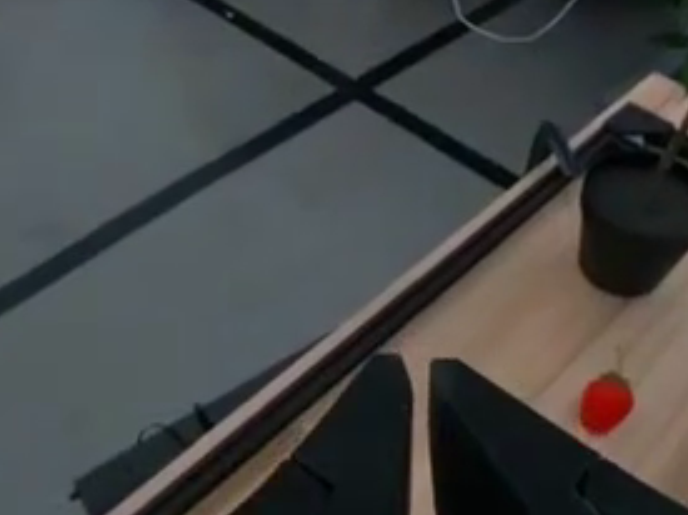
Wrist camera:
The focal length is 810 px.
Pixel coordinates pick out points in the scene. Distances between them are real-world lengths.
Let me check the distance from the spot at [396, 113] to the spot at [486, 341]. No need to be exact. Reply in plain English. distance from the spot at [396, 113] to the spot at [486, 341] is roughly 1.8 m
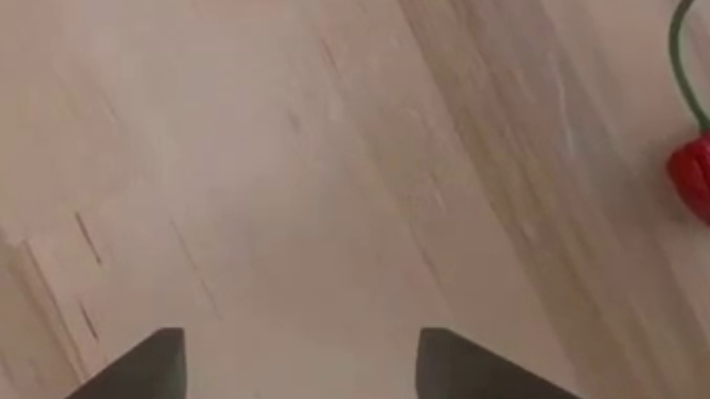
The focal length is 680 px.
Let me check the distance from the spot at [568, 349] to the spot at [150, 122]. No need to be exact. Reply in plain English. distance from the spot at [568, 349] to the spot at [150, 122] is roughly 0.1 m
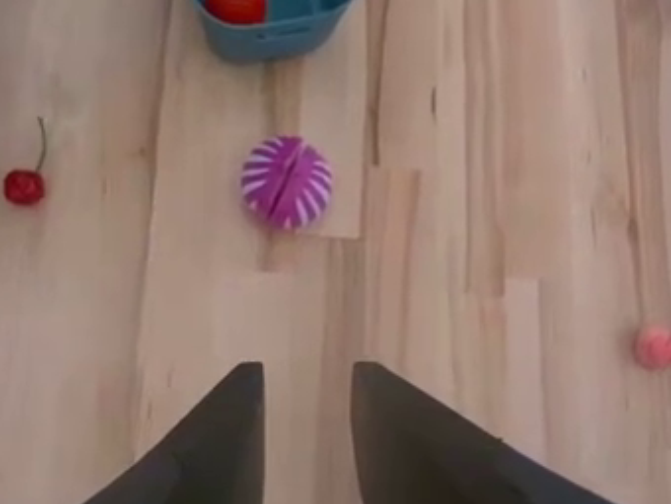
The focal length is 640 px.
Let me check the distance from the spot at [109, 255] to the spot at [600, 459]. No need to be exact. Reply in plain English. distance from the spot at [109, 255] to the spot at [600, 459] is roughly 0.3 m
